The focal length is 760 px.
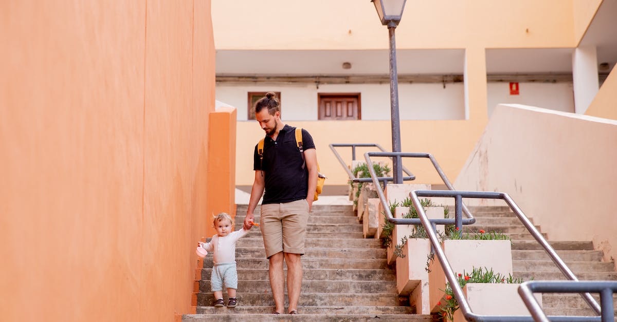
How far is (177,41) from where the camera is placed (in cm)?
600

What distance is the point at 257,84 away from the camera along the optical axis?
18.6 metres

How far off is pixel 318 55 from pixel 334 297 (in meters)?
11.3

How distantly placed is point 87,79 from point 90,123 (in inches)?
7.4

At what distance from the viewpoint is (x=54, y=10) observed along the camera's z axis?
9.07 ft

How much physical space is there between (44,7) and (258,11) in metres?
14.7

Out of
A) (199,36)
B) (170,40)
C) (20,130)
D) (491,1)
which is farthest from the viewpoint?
(491,1)

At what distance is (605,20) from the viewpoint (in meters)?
15.2

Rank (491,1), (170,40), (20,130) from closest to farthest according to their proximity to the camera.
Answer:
(20,130) < (170,40) < (491,1)

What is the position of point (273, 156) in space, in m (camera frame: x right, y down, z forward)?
(-0.28, -0.03, 6.21)

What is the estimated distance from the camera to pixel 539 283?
2949 mm

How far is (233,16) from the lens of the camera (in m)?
17.1

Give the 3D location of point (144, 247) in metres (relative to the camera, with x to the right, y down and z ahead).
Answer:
(-0.96, 0.51, 4.46)

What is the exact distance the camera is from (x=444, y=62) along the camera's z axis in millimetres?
17891

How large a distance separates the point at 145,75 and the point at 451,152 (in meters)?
12.7

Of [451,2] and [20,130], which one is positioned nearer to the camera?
[20,130]

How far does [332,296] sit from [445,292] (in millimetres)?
1609

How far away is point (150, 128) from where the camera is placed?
4668 mm

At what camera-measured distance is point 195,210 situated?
7156mm

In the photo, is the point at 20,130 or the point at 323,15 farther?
the point at 323,15

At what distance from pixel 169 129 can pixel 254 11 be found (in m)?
12.1

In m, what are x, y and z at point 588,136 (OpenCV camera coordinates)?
(3.11, -0.27, 8.44)

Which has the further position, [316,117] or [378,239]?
[316,117]
